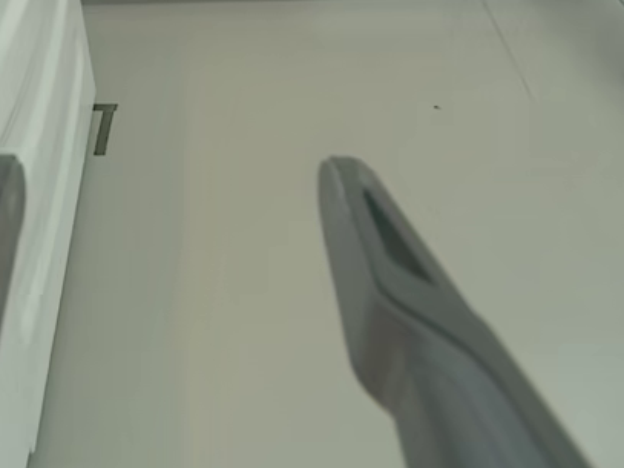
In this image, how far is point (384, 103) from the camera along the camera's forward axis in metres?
0.855

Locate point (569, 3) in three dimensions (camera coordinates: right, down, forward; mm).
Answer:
(311, -289, 1014)

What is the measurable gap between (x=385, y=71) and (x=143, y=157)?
0.306 metres

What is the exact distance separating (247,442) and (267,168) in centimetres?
30.3

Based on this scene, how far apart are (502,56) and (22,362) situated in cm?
66.9

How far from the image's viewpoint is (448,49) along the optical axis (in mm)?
934

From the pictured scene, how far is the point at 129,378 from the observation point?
58.7cm

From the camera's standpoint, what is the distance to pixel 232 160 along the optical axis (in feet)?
2.548

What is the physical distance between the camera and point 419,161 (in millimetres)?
789

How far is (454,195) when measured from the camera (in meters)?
0.756

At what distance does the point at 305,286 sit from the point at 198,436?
0.167 meters

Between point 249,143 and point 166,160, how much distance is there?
0.294ft

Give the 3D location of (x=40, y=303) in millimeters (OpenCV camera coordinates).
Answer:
(-200, 53, 531)

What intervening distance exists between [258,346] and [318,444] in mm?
93

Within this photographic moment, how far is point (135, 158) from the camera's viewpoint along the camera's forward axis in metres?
0.774

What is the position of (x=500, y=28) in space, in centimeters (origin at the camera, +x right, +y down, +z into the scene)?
(22.0, -25.0, 97.0)

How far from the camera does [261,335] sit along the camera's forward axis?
0.628 meters

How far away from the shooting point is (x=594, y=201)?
29.89 inches
